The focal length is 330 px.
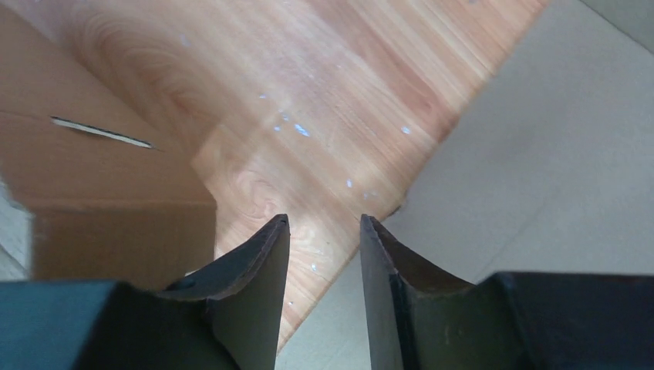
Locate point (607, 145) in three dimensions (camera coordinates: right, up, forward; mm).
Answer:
(132, 18, 153)

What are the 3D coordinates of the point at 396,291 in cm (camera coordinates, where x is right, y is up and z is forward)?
(1.5, -2.3, 6.9)

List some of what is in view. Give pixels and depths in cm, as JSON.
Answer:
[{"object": "wooden table", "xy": [325, 92], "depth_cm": 17.0}]

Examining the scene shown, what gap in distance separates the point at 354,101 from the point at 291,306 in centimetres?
12.6

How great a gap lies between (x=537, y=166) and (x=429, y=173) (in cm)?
5.1

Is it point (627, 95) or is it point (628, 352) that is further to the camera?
point (627, 95)

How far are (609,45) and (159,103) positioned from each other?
0.223 meters

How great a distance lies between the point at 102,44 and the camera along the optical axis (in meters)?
0.183

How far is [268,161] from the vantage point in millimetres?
183

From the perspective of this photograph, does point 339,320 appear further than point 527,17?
Yes

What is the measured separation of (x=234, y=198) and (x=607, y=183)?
0.624 feet

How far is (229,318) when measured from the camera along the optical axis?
60mm

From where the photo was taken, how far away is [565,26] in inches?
5.66

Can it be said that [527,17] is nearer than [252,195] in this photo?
Yes

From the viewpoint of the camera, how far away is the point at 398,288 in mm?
70

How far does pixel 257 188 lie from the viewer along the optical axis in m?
0.188

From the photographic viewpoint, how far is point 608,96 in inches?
5.83

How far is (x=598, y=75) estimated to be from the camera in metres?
0.147
